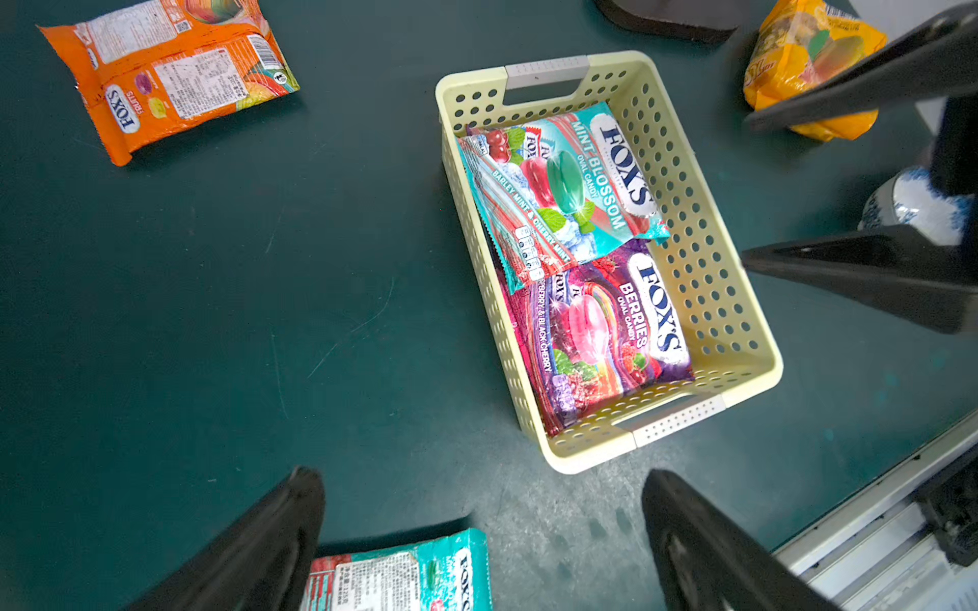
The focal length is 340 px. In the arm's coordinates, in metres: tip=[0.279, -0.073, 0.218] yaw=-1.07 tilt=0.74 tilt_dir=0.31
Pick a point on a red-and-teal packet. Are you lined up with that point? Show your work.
Red-and-teal packet: at (565, 200)
Spot straight below the gripper: (441, 424)
Offset right in the picture ≈ 0.095 m
Offset up in the picture ≈ 0.169 m
Picture right, in the arm's axes = (cos(yaw), sin(yaw)) = (cos(-1.07), sin(-1.07)) = (0.480, -0.877)
Picture up, in the arm's axes = (-sin(yaw), cos(yaw)) = (0.877, 0.480)
Move = offset right × picture right + offset up × picture up = 0.095 × (0.480, -0.877) + 0.169 × (0.877, 0.480) = (0.194, -0.002) m
Goal = tip + move = (0.279, -0.073) + (0.194, -0.002) = (0.473, -0.075) m
Distance to move = √(0.194² + (-0.002)²) = 0.194 m
Lined up (within 0.02 m)? 0.194 ≥ 0.02, so no
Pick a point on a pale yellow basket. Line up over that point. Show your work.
Pale yellow basket: at (738, 365)
Spot straight below the gripper: (441, 424)
Offset right in the picture ≈ 0.248 m
Offset up in the picture ≈ 0.043 m
Picture right, in the arm's axes = (cos(yaw), sin(yaw)) = (cos(-1.07), sin(-1.07)) = (0.480, -0.877)
Picture up, in the arm's axes = (-sin(yaw), cos(yaw)) = (0.877, 0.480)
Move = offset right × picture right + offset up × picture up = 0.248 × (0.480, -0.877) + 0.043 × (0.877, 0.480) = (0.157, -0.197) m
Goal = tip + move = (0.279, -0.073) + (0.157, -0.197) = (0.436, -0.270) m
Distance to move = √(0.157² + (-0.197)²) = 0.252 m
Lined up already (within 0.02 m)? 0.252 ≥ 0.02, so no
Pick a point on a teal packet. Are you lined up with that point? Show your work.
Teal packet: at (433, 576)
Spot straight below the gripper: (441, 424)
Offset right in the picture ≈ -0.005 m
Offset up in the picture ≈ -0.098 m
Picture right, in the arm's axes = (cos(yaw), sin(yaw)) = (cos(-1.07), sin(-1.07)) = (0.480, -0.877)
Picture up, in the arm's axes = (-sin(yaw), cos(yaw)) = (0.877, 0.480)
Move = offset right × picture right + offset up × picture up = -0.005 × (0.480, -0.877) + (-0.098) × (0.877, 0.480) = (-0.088, -0.043) m
Goal = tip + move = (0.279, -0.073) + (-0.088, -0.043) = (0.191, -0.116) m
Distance to move = √((-0.088)² + (-0.043)²) = 0.098 m
Lined up (within 0.02 m)? 0.098 ≥ 0.02, so no
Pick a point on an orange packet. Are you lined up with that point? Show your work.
Orange packet: at (171, 64)
Spot straight below the gripper: (441, 424)
Offset right in the picture ≈ -0.241 m
Offset up in the picture ≈ 0.282 m
Picture right, in the arm's axes = (cos(yaw), sin(yaw)) = (cos(-1.07), sin(-1.07)) = (0.480, -0.877)
Picture up, in the arm's axes = (-sin(yaw), cos(yaw)) = (0.877, 0.480)
Move = offset right × picture right + offset up × picture up = -0.241 × (0.480, -0.877) + 0.282 × (0.877, 0.480) = (0.132, 0.347) m
Goal = tip + move = (0.279, -0.073) + (0.132, 0.347) = (0.411, 0.274) m
Distance to move = √(0.132² + 0.347²) = 0.371 m
Lined up (within 0.02 m)? 0.371 ≥ 0.02, so no
